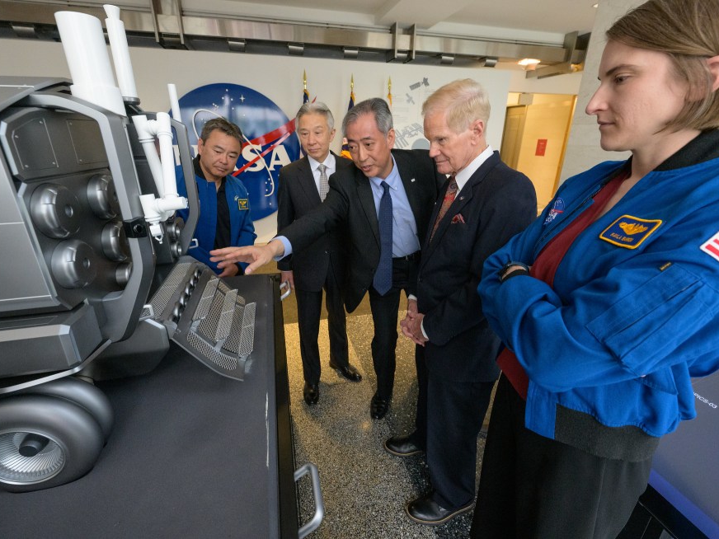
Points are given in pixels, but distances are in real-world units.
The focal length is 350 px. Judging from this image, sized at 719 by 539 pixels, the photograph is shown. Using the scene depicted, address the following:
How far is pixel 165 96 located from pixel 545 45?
6.39 metres

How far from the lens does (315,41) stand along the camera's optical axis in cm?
494

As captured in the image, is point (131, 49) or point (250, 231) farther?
point (131, 49)

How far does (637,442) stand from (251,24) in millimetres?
5700

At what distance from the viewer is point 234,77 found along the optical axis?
4688 mm

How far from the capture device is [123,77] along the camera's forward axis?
92 cm

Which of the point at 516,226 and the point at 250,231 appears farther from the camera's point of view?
the point at 250,231

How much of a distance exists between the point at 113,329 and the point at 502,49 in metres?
7.14

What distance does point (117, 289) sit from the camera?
88 cm

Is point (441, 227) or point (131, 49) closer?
point (441, 227)

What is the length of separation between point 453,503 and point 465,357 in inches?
29.8

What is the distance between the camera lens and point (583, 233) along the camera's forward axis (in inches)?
30.6

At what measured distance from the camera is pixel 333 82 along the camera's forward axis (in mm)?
5115

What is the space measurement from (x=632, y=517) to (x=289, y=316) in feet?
9.33

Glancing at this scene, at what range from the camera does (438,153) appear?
1.40 m

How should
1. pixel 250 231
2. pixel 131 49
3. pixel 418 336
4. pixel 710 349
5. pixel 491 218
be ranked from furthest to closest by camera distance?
pixel 131 49 → pixel 250 231 → pixel 418 336 → pixel 491 218 → pixel 710 349

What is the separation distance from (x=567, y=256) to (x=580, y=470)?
1.76 feet

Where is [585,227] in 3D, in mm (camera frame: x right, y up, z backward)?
(545, 100, -842)

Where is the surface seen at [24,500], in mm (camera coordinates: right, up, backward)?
(-625, -431, -644)

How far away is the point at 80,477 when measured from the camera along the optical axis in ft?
2.23

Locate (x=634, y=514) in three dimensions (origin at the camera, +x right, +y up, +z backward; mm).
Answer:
(910, -813, -1159)

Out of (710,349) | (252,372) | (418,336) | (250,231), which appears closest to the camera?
(710,349)

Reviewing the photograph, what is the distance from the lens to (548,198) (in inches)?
338
